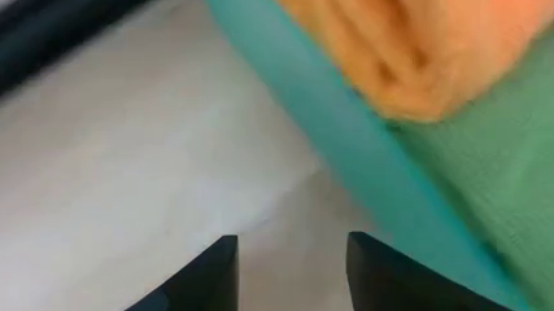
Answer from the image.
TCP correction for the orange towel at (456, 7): 3.4 cm to the right; 6.0 cm up
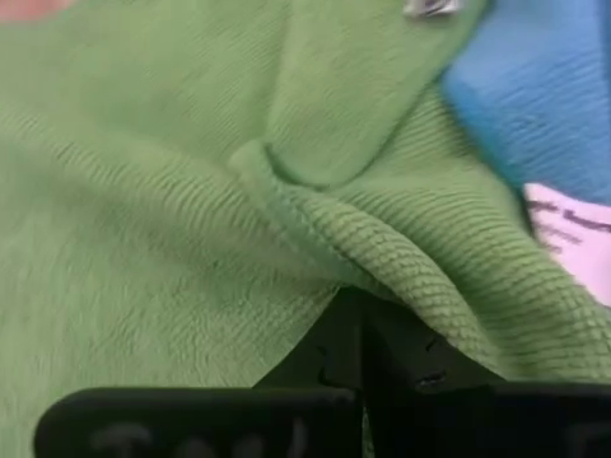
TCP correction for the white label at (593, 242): 5.4 cm to the right; 2.0 cm up
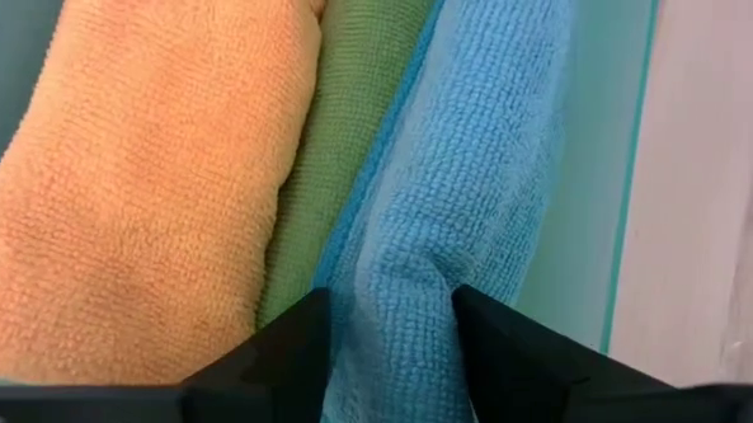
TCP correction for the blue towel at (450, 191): 1.4 cm to the right; 3.1 cm up
